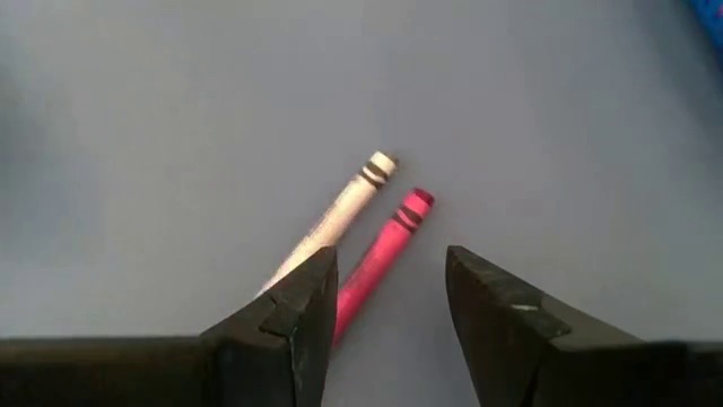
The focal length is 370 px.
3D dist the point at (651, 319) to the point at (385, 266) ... 0.083 meters
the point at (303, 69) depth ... 0.159 meters
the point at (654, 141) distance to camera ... 0.127 meters
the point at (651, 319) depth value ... 0.111 meters
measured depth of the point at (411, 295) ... 0.124 meters
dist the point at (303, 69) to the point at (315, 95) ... 0.015 meters
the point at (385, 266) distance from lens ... 0.124 meters
